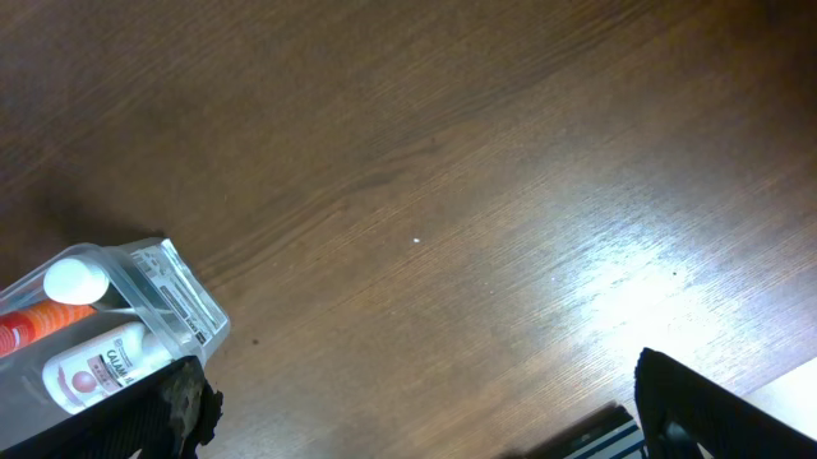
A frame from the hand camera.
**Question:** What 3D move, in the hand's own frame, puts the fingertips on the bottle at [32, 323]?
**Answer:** left 0.278 metres, down 0.120 metres and forward 0.175 metres

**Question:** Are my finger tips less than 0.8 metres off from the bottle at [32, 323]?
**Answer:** yep

